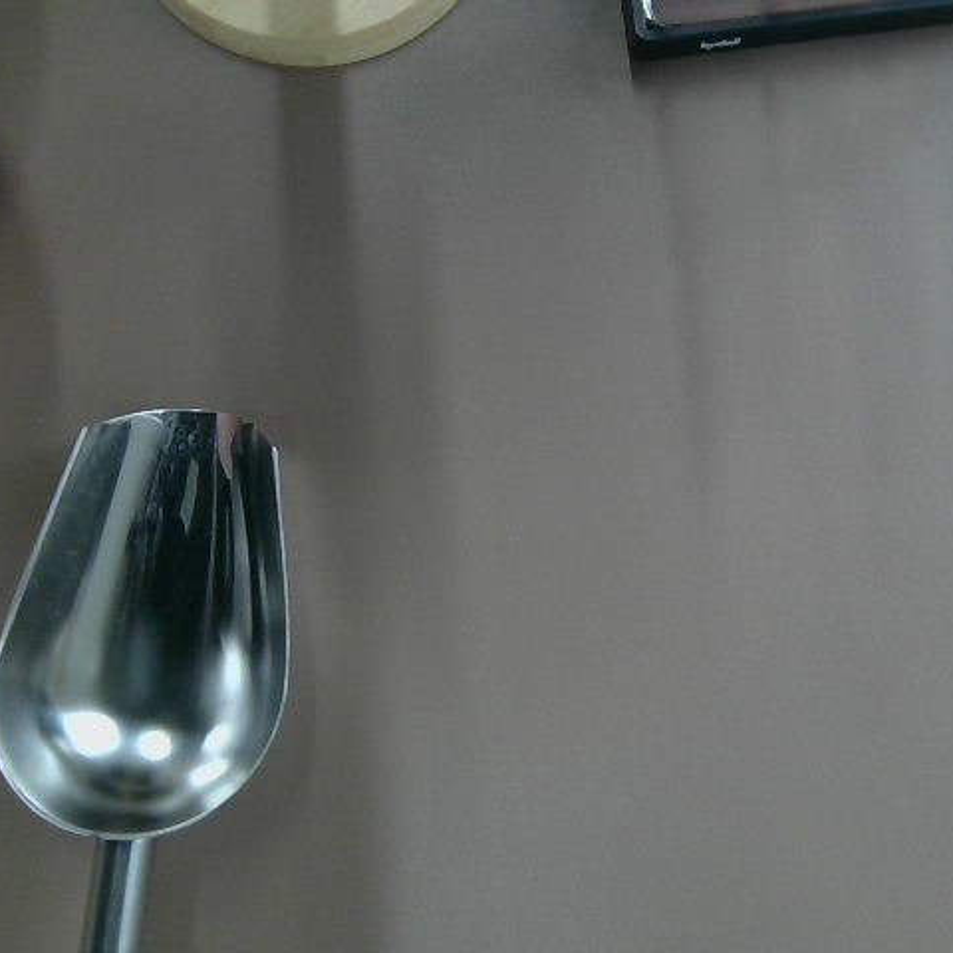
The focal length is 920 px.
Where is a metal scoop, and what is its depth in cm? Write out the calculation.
Position in the image: (141, 666)
Edges: (2, 636), (277, 720)
Apparent size = √((277 - 2)² + (720 - 636)²) = 288 px
Actual size ≈ 9.4 cm
Depth = focal length × actual size / apparent size = 920 × 9.4 / 288 = 30.0 cm
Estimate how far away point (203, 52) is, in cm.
35.2
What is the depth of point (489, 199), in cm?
35.5
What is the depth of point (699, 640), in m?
0.353
